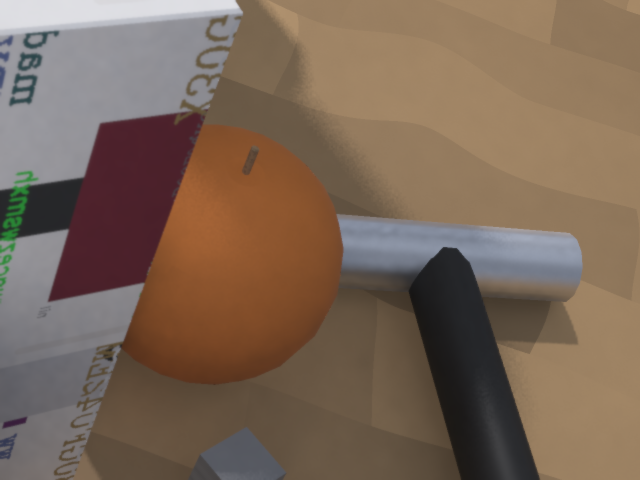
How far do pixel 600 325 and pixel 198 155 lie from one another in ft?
0.646

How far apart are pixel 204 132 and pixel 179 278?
52 millimetres

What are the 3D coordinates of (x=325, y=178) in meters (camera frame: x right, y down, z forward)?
(0.002, -0.024, 0.553)

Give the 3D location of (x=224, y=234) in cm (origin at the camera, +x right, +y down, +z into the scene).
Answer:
(-2.8, -0.2, 41.5)

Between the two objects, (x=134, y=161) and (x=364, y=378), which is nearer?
(x=134, y=161)

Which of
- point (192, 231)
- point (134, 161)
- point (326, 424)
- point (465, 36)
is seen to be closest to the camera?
point (134, 161)

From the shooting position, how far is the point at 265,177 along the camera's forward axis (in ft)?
1.408

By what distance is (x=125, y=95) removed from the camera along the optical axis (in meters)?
0.298

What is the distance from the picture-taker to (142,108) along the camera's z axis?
11.97 inches

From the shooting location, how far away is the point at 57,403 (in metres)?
0.385

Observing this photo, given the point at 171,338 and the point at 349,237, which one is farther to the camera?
the point at 349,237

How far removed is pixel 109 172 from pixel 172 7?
0.151 feet

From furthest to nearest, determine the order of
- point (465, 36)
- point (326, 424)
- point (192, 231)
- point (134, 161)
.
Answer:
point (465, 36), point (326, 424), point (192, 231), point (134, 161)

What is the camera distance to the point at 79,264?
338mm

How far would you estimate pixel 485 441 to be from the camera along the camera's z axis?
18.13 inches

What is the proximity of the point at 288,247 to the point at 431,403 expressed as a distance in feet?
0.337

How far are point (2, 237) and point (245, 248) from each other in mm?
112

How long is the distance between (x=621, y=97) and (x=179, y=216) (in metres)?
0.303

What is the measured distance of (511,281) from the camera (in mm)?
522

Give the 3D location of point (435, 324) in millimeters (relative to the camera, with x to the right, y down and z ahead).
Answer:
(40, 29, 493)

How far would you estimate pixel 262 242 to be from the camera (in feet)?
1.373

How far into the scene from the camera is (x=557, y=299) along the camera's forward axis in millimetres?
537
